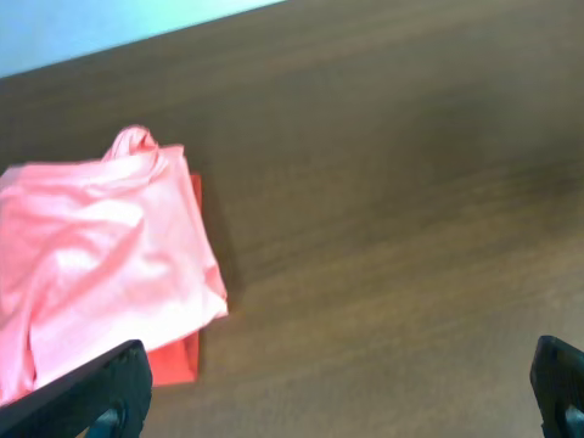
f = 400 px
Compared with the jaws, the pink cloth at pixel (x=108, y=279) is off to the left.
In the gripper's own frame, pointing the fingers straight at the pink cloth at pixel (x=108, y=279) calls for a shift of 0.20 m left and 0.12 m down.
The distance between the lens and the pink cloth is 0.33 m.
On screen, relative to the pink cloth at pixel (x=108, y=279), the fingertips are lower.
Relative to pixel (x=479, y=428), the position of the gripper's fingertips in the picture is higher.
